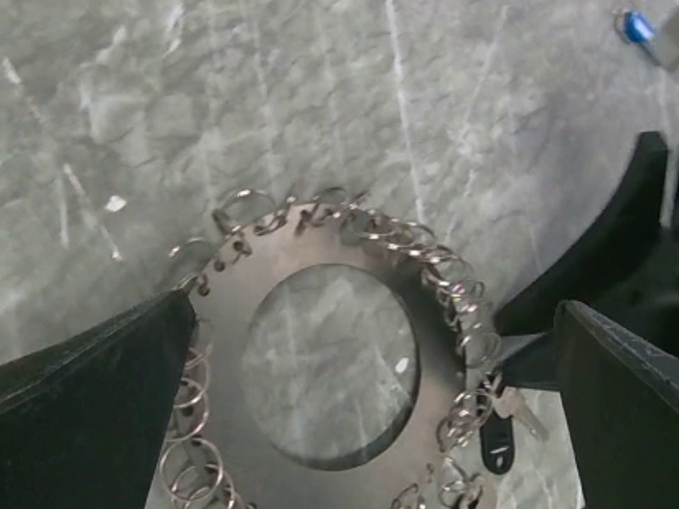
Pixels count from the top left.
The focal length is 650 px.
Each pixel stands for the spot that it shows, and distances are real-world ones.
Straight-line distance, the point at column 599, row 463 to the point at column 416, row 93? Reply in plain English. The distance is about 24.0 cm.
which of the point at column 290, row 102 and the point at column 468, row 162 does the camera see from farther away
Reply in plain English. That would be the point at column 468, row 162.
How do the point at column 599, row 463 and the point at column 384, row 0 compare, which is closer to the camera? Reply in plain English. It's the point at column 599, row 463.
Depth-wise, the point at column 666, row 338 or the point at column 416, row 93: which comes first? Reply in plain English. The point at column 666, row 338 is closer.
